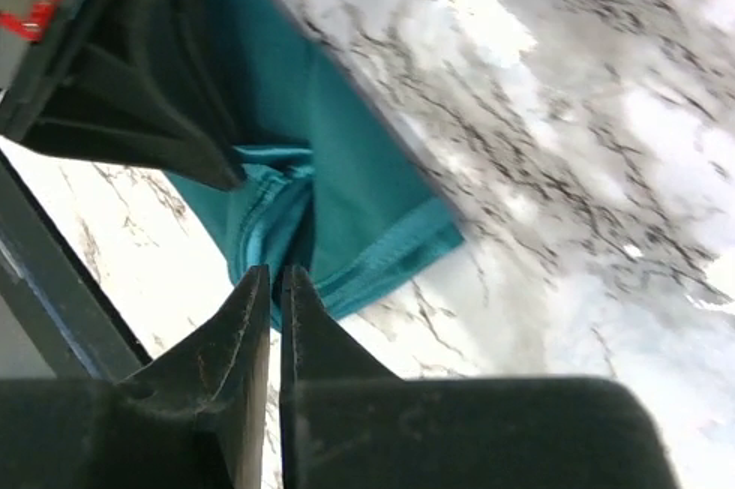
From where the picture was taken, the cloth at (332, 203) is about 20 cm away.
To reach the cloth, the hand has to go right.
